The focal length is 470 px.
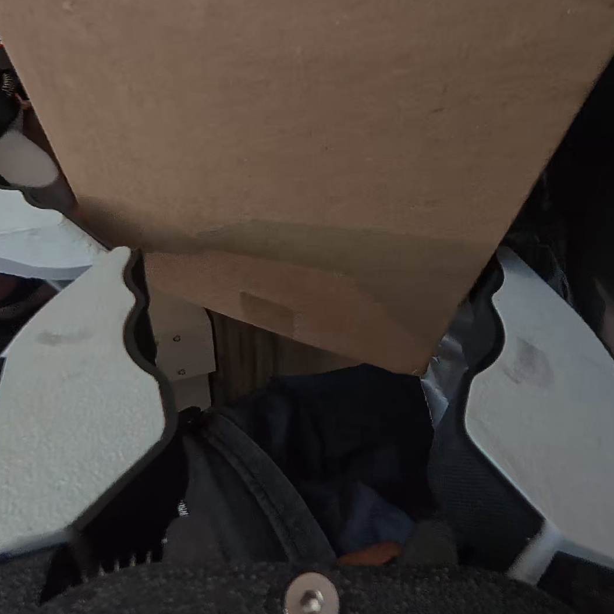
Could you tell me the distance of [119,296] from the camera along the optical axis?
10.2 centimetres

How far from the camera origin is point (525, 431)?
75 millimetres

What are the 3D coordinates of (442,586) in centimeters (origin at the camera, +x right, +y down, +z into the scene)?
(1.5, 3.0, 5.3)

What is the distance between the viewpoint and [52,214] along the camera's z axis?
5.56 inches

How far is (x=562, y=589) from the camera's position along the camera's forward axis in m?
0.058

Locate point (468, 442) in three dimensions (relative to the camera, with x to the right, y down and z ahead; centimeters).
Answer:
(2.5, 2.0, 7.3)

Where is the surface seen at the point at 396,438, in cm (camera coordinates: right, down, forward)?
(6.8, 9.7, 36.0)

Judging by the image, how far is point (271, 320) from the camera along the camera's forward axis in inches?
6.31

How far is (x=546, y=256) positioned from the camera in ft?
0.552

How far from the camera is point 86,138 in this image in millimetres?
121

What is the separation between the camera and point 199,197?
123mm

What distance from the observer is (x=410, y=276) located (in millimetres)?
121
